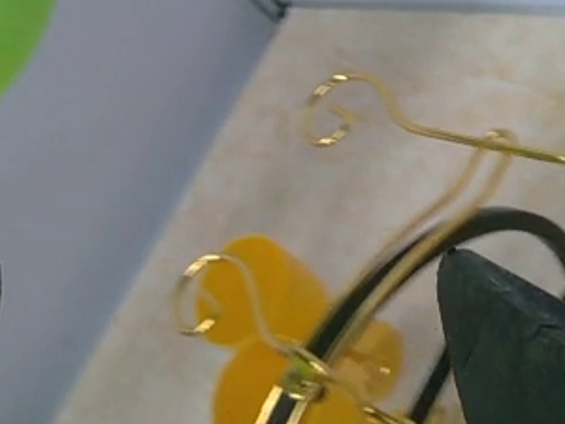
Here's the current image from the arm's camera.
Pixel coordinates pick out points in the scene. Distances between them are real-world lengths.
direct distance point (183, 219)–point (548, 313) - 78.3 centimeters
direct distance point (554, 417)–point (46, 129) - 81.0 centimeters
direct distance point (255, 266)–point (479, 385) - 42.5 centimeters
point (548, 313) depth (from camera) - 10.8 centimeters
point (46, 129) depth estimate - 83.9 centimeters
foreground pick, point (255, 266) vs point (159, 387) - point (255, 266)
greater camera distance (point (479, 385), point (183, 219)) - point (183, 219)
